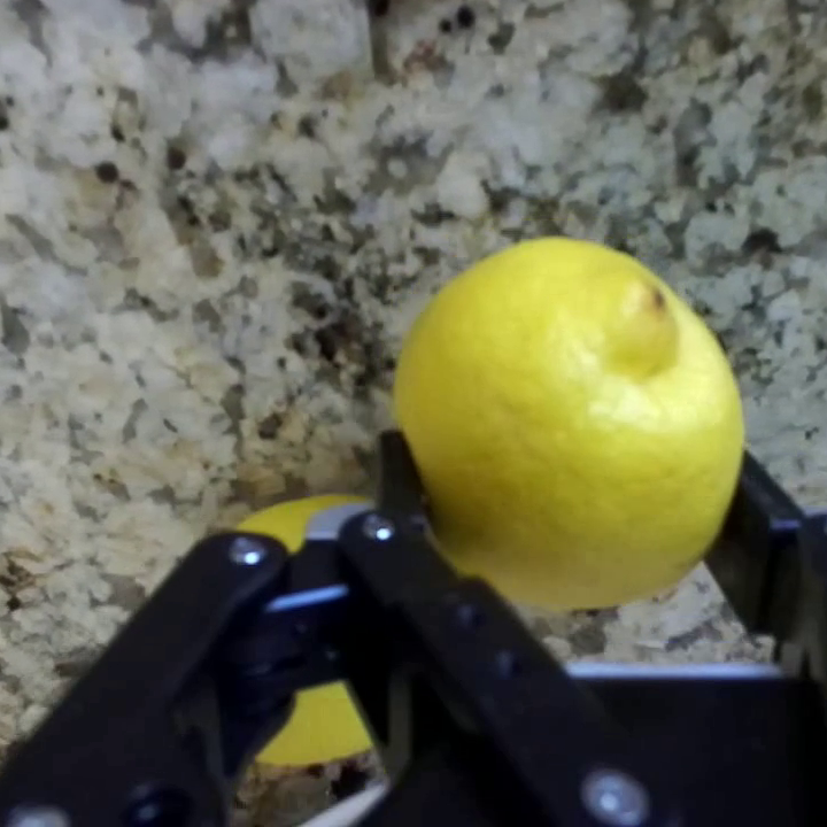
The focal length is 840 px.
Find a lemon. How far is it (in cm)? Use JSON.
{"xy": [567, 409], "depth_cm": 12.7}
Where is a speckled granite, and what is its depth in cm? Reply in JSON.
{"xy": [72, 231], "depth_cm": 18.0}
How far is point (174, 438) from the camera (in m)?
0.203
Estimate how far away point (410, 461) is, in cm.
15.0
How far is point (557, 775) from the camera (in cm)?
7.1
